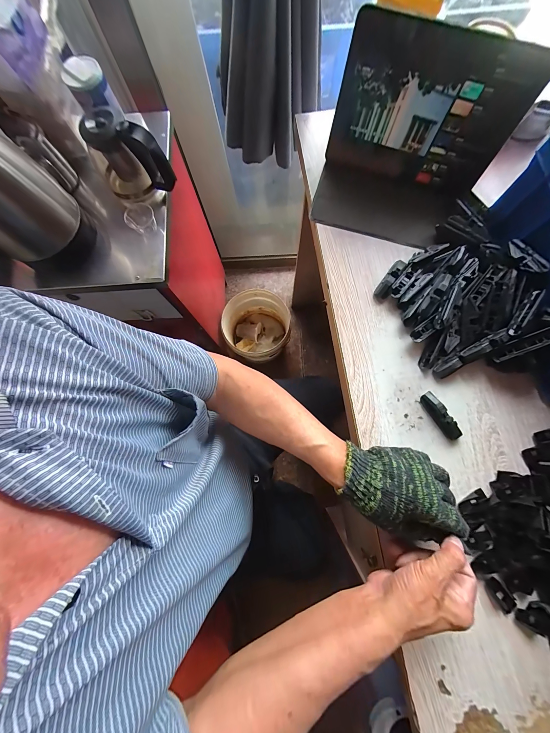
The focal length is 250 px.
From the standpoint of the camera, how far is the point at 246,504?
379 mm

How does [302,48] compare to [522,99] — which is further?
[302,48]

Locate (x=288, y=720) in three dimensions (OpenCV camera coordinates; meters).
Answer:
(0.012, 0.316, 0.225)

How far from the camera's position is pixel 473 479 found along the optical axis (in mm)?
357

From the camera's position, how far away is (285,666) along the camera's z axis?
0.819 ft

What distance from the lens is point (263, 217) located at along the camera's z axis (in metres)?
1.154

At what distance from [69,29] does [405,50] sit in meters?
0.681

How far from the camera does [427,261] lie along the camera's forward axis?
0.405 metres

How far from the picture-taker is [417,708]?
0.994ft

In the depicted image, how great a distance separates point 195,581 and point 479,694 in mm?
382

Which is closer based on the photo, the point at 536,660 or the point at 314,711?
the point at 314,711

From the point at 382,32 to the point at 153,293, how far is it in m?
0.523

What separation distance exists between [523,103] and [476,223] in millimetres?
138

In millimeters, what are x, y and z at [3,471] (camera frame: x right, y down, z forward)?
(-152, 59, 142)

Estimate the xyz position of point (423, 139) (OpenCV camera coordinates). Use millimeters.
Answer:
(233, -358, 397)

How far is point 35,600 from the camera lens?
0.146 m

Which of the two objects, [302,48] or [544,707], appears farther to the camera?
[302,48]

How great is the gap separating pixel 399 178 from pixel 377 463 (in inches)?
18.83

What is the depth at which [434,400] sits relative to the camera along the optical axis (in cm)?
36.6

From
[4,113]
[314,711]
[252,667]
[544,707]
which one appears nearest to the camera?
[314,711]

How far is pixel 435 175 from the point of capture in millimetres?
426

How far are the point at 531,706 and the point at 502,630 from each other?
79 mm

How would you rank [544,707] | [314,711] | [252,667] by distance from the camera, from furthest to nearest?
[544,707], [252,667], [314,711]
